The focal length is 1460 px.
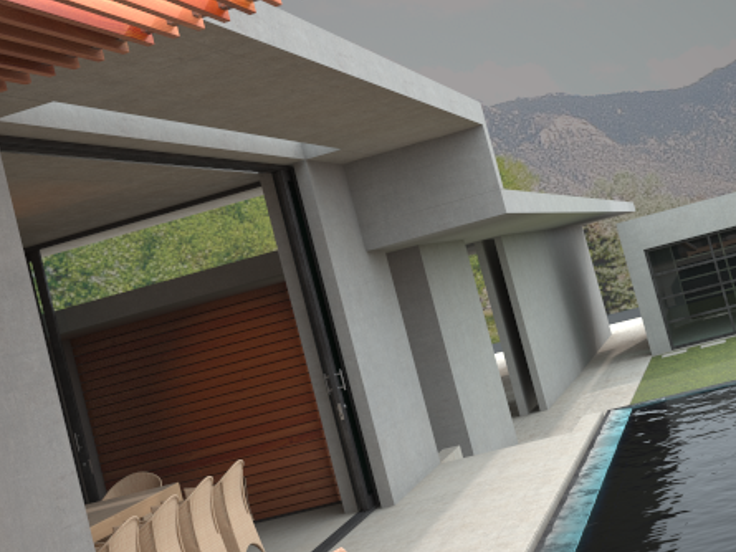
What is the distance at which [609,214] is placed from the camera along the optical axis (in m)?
32.1

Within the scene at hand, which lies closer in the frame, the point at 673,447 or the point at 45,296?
the point at 673,447

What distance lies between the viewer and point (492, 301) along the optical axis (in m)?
24.5

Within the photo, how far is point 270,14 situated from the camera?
7701 mm

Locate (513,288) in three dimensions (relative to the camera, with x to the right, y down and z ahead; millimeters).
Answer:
(2427, 195, 24410)

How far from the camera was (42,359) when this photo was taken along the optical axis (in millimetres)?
7557

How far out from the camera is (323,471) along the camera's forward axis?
18318 millimetres

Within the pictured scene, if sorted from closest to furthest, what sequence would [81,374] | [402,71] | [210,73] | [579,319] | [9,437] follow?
[9,437], [210,73], [402,71], [81,374], [579,319]

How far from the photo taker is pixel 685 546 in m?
8.72

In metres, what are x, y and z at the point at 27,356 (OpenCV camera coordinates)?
(-1.71, 0.40, 7.41)

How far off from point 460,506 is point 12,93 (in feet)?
21.4

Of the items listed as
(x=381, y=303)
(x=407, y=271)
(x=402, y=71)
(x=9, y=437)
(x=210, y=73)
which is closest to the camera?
(x=9, y=437)

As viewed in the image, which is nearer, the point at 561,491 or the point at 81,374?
the point at 561,491

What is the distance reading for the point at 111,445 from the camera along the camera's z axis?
18943mm

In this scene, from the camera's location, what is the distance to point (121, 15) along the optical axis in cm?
528

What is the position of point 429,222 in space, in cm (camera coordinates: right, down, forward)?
(62, -55, 1475)

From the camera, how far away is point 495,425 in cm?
1939

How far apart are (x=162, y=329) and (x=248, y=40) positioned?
11750 mm

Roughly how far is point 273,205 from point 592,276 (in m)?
26.1

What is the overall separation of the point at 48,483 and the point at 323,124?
4.76 meters

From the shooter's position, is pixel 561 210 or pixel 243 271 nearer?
pixel 243 271

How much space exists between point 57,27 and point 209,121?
14.4 ft

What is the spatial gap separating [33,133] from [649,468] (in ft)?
19.3
